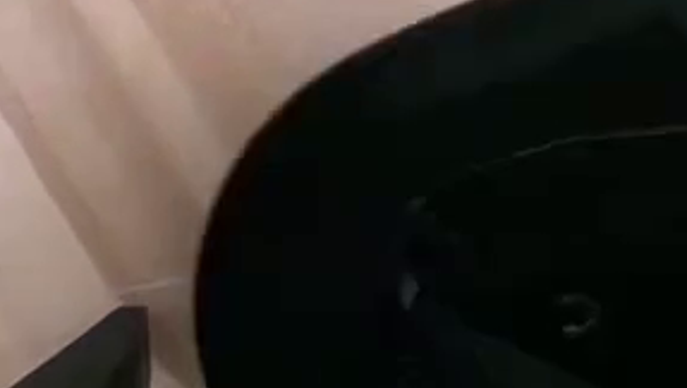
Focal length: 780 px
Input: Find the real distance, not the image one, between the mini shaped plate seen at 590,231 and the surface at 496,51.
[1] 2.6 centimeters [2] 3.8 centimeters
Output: [1] 2.6 centimeters
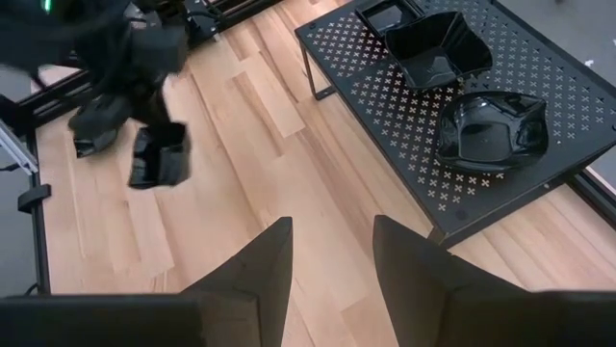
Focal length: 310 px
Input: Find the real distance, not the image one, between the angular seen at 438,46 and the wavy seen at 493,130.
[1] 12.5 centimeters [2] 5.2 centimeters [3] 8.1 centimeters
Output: [1] 12.5 centimeters
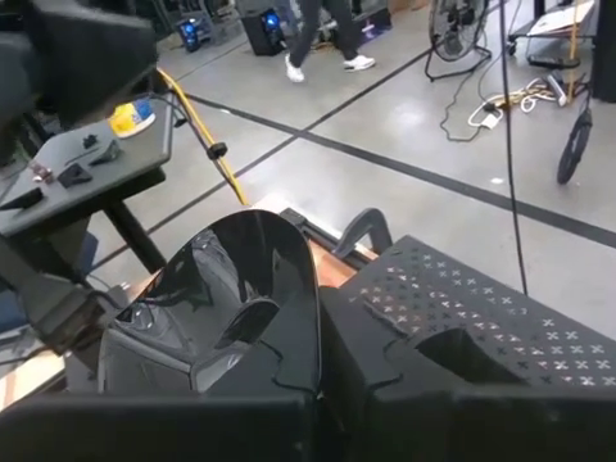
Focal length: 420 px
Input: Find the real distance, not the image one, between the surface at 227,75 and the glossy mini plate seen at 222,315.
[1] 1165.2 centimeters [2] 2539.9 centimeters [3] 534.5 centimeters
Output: [3] 534.5 centimeters
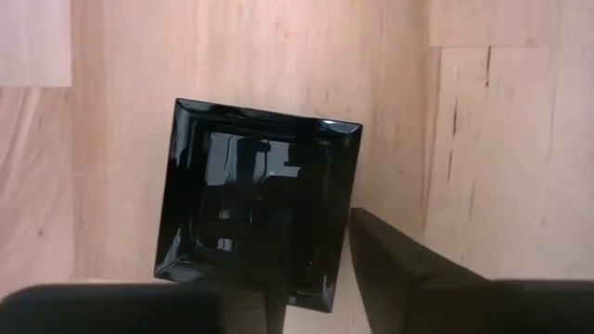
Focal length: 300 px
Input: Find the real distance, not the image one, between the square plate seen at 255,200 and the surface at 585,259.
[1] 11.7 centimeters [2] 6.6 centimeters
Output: [1] 11.7 centimeters
